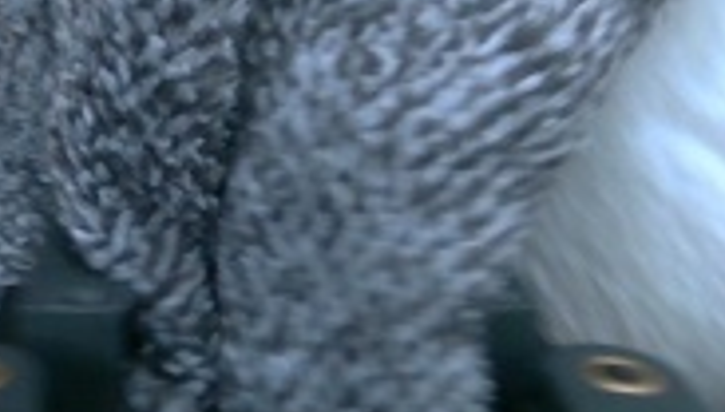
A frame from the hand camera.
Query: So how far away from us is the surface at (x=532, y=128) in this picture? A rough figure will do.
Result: 0.08m
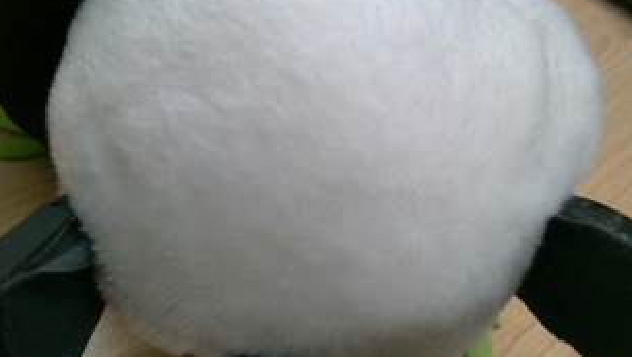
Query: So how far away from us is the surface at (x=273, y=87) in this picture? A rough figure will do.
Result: 0.06m
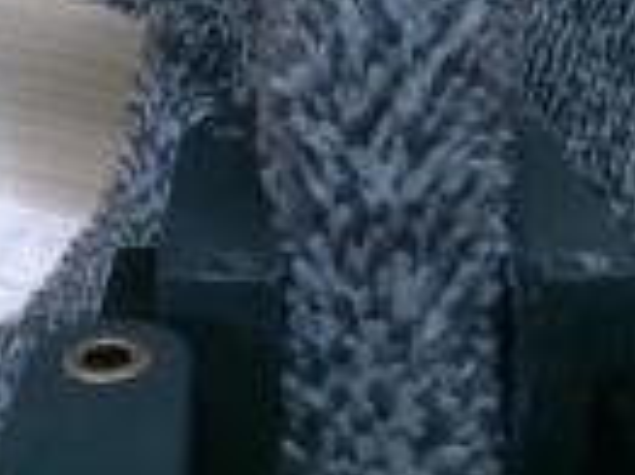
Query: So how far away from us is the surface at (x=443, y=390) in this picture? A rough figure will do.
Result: 0.07m
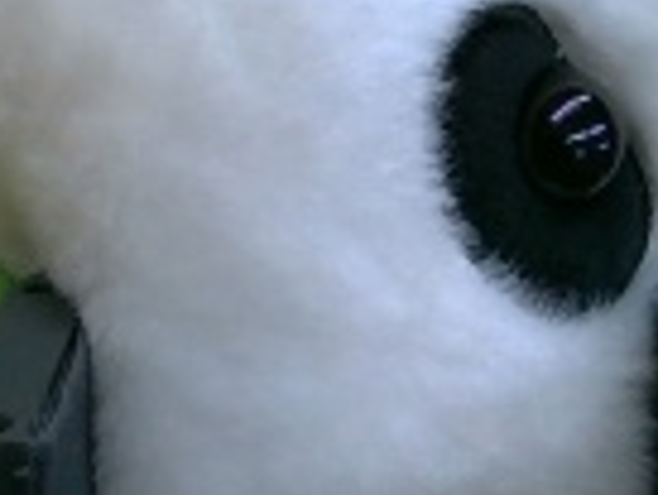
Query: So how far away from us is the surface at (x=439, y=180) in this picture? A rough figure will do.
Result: 0.08m
